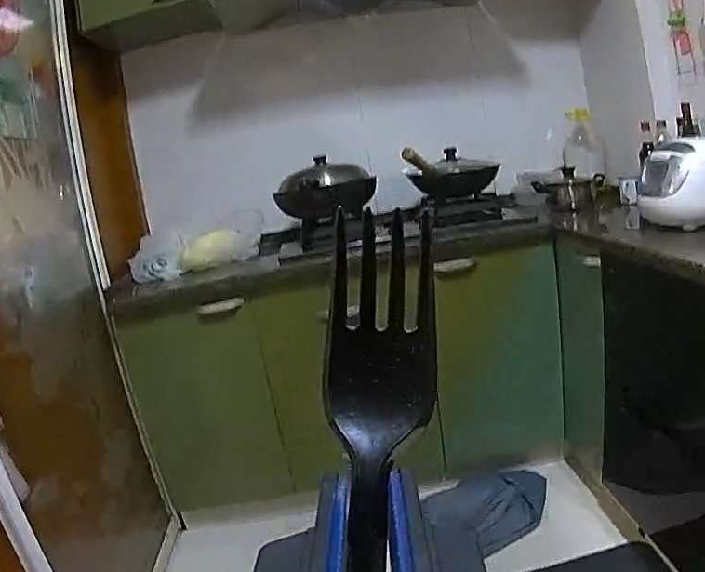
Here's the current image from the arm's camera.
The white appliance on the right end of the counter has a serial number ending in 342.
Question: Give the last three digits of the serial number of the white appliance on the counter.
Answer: 342

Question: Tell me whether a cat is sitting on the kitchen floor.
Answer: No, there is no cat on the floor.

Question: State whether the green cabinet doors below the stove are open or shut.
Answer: The green cabinet doors are shut.

Question: Is the black plastic fork located at (377,381) or the point at (101,370) the nearer one?
Answer: the black plastic fork located at (377,381)

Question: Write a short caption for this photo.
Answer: A gripper holds up a black fork in a kitchen with green cabinets and covered pans on the stove.

Question: What depth would a depth sensor at the camera report for the point at (131,177)?
Answer: 1.95 m

